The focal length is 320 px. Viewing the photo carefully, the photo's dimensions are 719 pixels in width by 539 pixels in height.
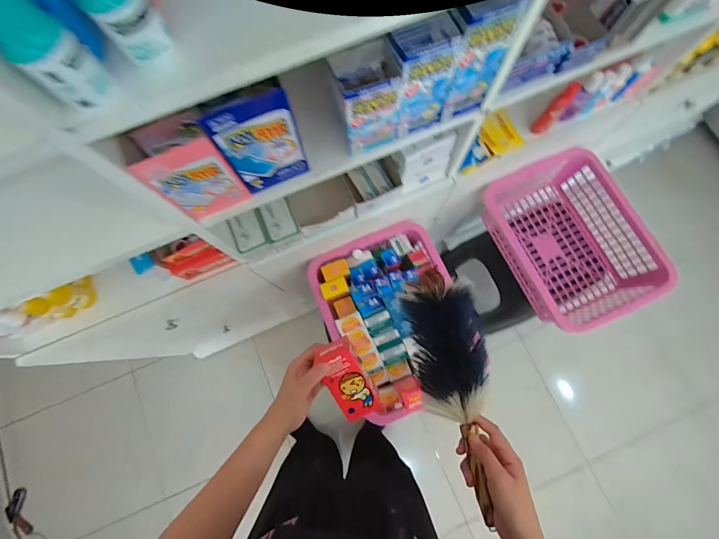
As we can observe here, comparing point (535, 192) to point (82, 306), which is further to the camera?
point (535, 192)

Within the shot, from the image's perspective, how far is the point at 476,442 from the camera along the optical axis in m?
0.410

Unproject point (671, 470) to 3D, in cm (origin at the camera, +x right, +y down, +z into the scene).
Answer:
(146.9, 94.7, 152.2)

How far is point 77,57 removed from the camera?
0.245 meters

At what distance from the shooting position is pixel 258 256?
0.678 meters

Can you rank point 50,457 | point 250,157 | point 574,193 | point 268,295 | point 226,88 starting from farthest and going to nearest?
point 50,457 → point 268,295 → point 574,193 → point 250,157 → point 226,88

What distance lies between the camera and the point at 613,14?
0.472 m

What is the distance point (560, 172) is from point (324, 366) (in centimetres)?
86.2

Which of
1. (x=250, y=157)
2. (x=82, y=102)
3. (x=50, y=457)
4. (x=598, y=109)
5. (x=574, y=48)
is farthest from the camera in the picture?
(x=50, y=457)

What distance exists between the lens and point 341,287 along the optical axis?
0.765 metres

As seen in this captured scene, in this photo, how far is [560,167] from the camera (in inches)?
34.63

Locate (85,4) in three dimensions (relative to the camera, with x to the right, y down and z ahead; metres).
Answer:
(-0.198, -0.192, 0.234)

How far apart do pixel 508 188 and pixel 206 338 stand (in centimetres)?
104.7

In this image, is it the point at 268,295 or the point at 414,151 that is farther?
the point at 268,295

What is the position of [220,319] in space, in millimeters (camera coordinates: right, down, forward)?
(-442, 159, 1028)

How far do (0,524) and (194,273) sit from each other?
131.7 cm

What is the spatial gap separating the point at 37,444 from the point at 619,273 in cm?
209.1

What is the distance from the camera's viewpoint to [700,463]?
1454mm

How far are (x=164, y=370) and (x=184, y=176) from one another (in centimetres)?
117.7

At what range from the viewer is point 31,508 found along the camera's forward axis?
3.869 ft

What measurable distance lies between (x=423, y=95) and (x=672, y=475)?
2130 mm

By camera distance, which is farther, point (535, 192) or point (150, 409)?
point (150, 409)

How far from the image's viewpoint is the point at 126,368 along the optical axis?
4.262 ft
